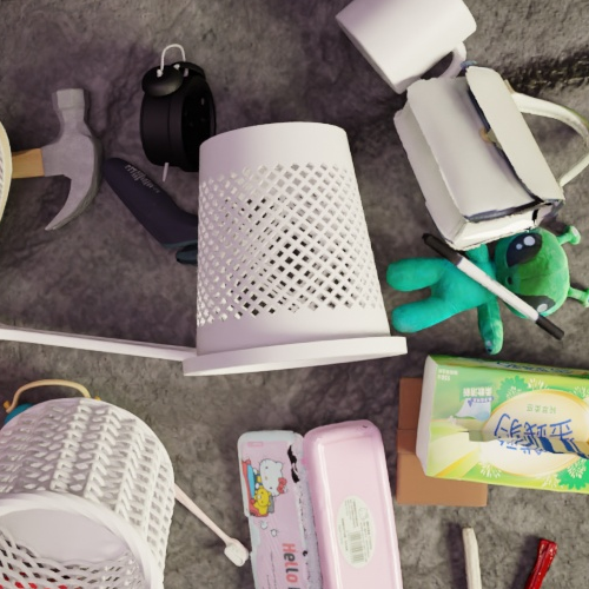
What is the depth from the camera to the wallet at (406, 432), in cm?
102.3
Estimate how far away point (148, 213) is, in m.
1.009
